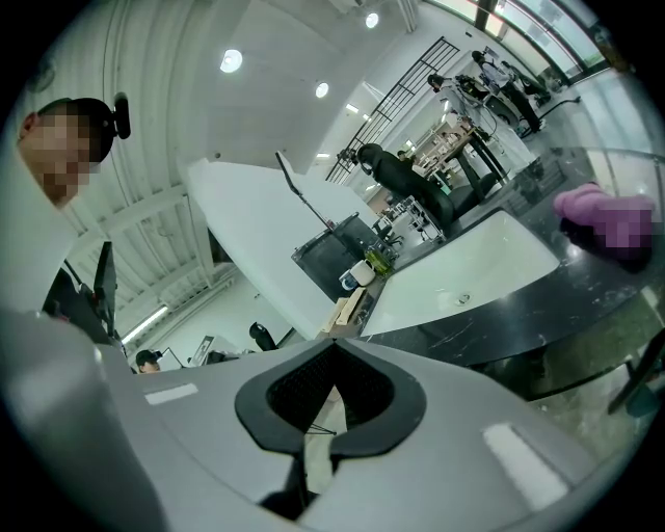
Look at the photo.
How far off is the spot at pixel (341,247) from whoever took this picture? About 165.1 cm
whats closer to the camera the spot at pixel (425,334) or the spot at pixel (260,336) The spot at pixel (425,334)
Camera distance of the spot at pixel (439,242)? About 46.2 cm
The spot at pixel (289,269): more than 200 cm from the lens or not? No
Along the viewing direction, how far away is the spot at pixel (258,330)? About 187.6 cm
